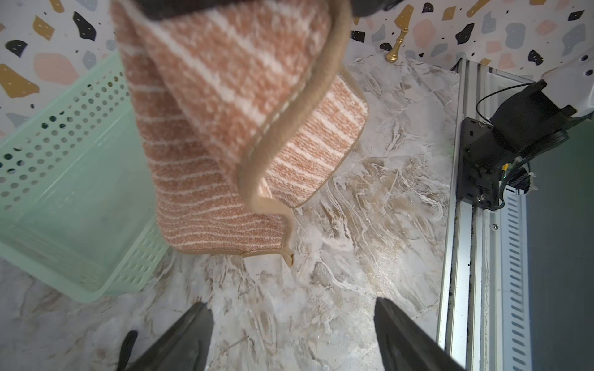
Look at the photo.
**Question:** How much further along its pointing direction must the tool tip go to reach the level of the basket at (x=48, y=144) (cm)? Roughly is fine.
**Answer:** 25

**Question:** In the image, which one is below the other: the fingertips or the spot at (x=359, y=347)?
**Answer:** the spot at (x=359, y=347)

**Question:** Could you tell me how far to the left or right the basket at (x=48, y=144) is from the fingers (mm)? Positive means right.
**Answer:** -372

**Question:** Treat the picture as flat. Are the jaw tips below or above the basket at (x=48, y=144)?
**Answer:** below

